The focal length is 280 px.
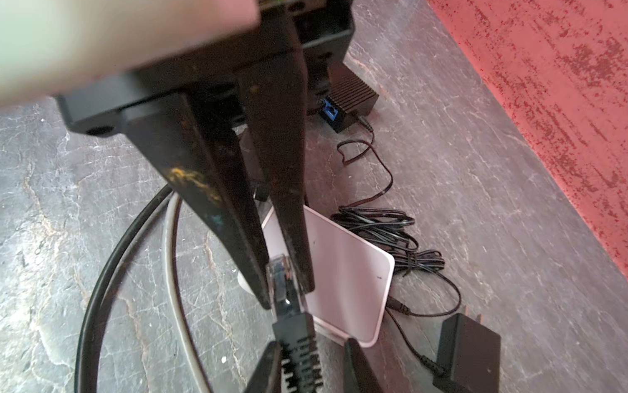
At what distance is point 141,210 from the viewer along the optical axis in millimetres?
194

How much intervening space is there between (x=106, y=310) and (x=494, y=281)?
1.069 feet

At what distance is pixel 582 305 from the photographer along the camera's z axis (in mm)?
307

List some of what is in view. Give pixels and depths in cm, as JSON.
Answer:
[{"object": "black ribbed box", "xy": [353, 93], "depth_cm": 32.0}]

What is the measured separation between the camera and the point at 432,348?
0.227m

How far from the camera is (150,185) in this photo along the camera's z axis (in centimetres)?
21.4

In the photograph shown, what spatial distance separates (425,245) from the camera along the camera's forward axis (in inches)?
10.94

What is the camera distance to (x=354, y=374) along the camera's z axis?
77mm

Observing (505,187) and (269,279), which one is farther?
(505,187)

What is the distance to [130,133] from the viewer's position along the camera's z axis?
0.257ft

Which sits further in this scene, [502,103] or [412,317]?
[502,103]

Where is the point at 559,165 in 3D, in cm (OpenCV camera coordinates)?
(38.1, -4.4, 44.6)

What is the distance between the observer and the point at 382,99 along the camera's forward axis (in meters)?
0.385

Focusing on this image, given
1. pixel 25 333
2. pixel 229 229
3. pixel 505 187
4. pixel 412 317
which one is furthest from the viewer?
pixel 505 187

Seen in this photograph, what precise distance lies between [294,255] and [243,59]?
6.3cm

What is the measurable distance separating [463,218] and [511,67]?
36.2 cm

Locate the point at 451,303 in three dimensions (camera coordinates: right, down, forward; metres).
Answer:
(0.122, 0.089, 0.254)

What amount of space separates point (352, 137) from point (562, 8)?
0.413 metres
